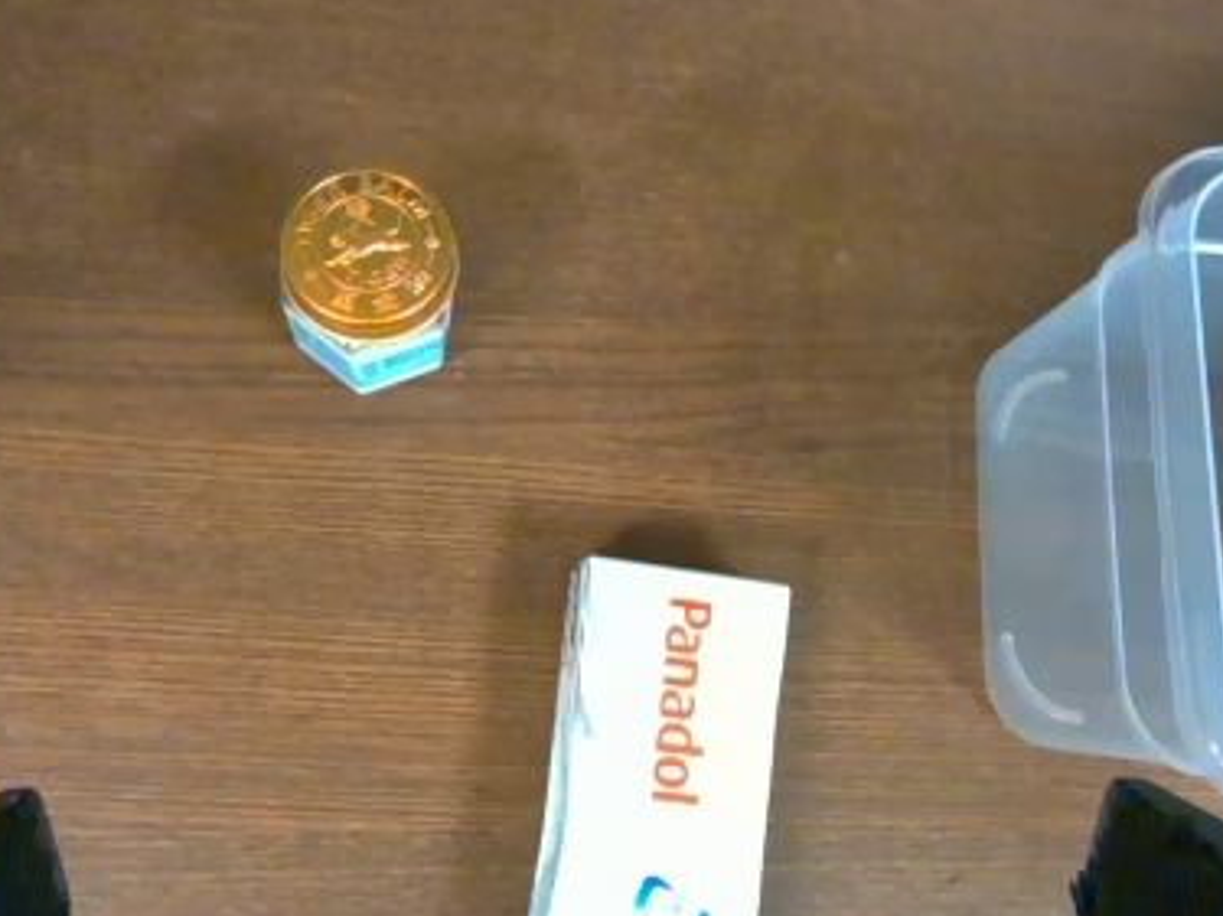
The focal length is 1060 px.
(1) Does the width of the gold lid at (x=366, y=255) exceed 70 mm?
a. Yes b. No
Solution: b. No
